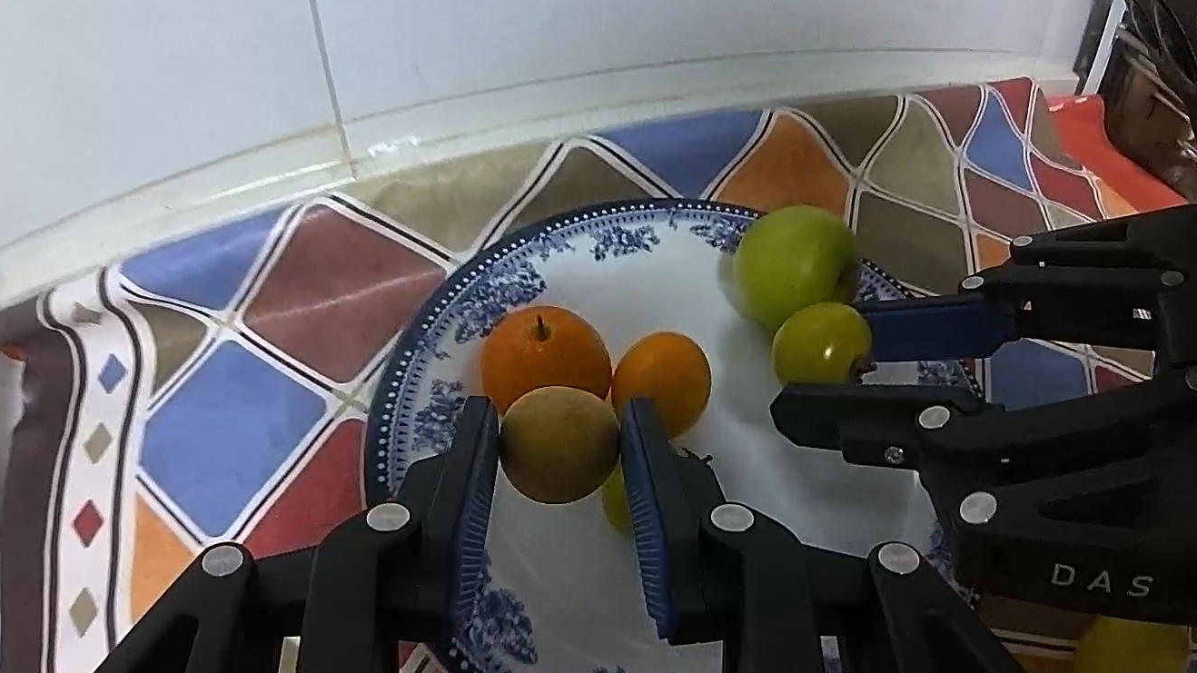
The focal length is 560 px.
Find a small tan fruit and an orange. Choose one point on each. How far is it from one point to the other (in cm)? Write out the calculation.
Small tan fruit: pixel (557, 435), depth ≈ 11.3 cm
Orange: pixel (537, 345), depth ≈ 16.1 cm
Offset in the image plane ≈ 1.4 cm
Depth offset = 16.1 - 11.3 = 4.8 cm
Straight-line distance = √(offset in the image plane² + depth offset²) = √(1.4² + 4.8²) = 5.0 cm
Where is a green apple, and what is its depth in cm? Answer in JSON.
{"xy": [799, 255], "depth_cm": 17.8}
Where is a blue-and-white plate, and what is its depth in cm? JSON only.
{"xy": [562, 648], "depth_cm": 12.1}
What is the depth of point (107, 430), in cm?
16.9
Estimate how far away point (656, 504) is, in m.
0.082
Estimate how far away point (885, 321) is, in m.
0.137
